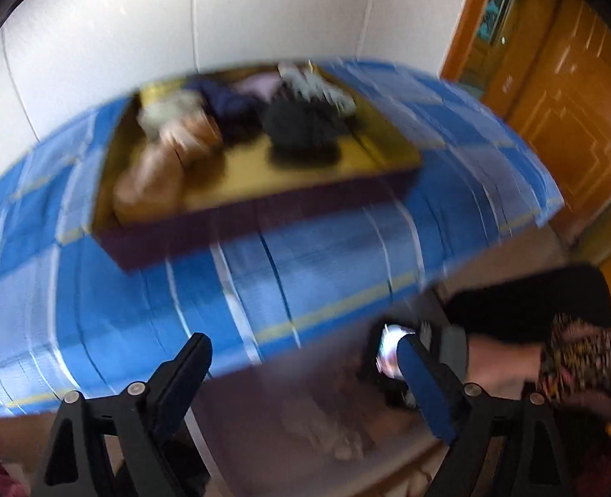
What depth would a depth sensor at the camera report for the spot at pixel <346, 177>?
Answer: 20.2 centimeters.
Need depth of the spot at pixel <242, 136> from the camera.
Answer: The camera is 27.0 centimeters from the spot at pixel <242, 136>.
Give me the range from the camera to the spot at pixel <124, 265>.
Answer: That's 17.6 centimeters.
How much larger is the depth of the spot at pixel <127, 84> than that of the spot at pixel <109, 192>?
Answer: Estimated 16.4 centimeters.
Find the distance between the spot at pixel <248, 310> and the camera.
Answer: Approximately 19.3 centimeters.
